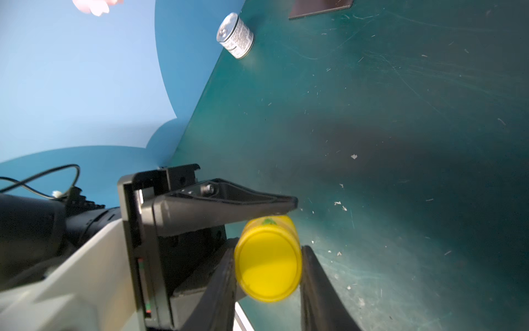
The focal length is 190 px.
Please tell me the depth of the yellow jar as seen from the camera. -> 85 millimetres
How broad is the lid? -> 30 millimetres
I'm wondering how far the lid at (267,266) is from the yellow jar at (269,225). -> 16 millimetres
